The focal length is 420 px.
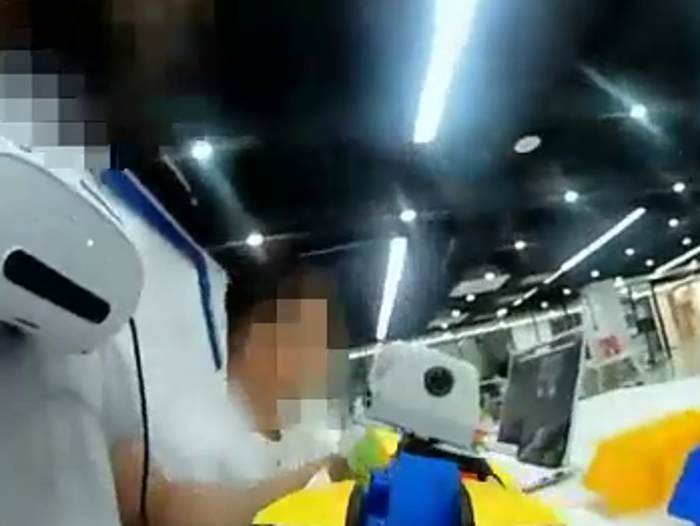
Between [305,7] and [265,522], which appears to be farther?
[305,7]

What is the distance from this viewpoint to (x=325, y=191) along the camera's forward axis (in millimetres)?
3535

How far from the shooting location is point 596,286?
5.185 m

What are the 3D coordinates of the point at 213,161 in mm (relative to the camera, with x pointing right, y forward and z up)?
(-1030, 2998, 755)

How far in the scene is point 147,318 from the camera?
8.230 feet

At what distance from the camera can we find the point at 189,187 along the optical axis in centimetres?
322.3

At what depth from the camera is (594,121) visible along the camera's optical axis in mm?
2837

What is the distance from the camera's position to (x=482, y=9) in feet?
6.438

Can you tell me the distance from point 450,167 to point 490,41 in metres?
1.321

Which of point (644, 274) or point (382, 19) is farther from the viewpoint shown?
point (644, 274)

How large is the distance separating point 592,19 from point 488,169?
5.540 feet

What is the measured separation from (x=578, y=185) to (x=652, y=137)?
3.075 feet

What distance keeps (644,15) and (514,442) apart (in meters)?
2.624

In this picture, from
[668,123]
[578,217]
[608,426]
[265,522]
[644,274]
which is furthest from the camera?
[644,274]

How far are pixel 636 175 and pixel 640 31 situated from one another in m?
2.024

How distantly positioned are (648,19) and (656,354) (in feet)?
14.488

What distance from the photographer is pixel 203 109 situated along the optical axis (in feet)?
8.185

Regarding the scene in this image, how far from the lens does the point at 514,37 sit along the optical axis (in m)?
2.137

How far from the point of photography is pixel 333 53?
2230mm

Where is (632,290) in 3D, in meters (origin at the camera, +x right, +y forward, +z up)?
(3.874, 4.897, -0.340)

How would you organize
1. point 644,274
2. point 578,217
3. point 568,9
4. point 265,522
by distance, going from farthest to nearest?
point 644,274
point 578,217
point 568,9
point 265,522

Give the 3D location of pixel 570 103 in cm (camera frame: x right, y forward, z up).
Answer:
(158.5, 266.4, 121.1)

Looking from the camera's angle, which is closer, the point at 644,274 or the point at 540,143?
the point at 540,143
